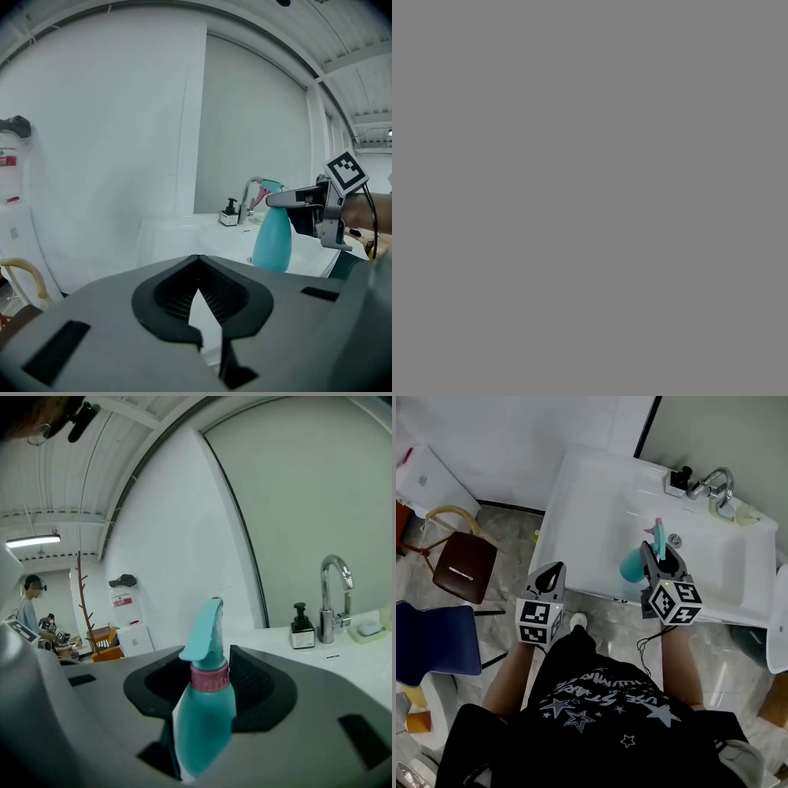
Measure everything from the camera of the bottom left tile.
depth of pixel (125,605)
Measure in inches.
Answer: Looks like 41.3 inches.
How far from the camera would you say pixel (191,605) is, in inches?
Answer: Roughly 25.5 inches.
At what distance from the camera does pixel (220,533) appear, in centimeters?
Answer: Pixel (220,533) sits about 46.6 centimeters away.
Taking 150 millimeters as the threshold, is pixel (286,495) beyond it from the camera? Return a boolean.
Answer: true
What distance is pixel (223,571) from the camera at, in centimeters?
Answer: It's roughly 48.6 centimeters from the lens.
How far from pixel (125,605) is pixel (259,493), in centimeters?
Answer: I get 134.0 centimeters.
